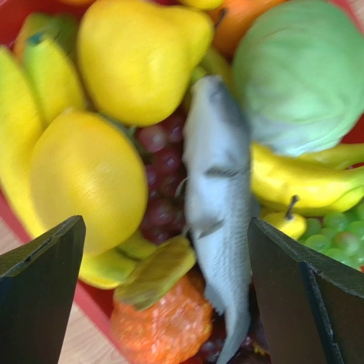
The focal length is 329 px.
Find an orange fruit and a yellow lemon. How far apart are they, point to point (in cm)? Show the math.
Orange fruit: at (170, 326), depth ~ 22.9 cm
Yellow lemon: at (87, 178), depth ~ 17.3 cm
Gap in the image plane ~ 11.2 cm
Depth gap = 22.9 - 17.3 = 5.6 cm
Distance = sqrt(gap in the image plane**2 + depth gap**2) = sqrt(11.2**2 + 5.6**2) = 12.5 cm
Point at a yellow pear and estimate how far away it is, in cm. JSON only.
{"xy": [140, 56], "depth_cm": 17.1}
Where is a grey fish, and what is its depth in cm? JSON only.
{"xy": [216, 190], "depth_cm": 19.9}
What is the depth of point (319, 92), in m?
0.185
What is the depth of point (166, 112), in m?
0.195
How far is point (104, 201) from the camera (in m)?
0.180
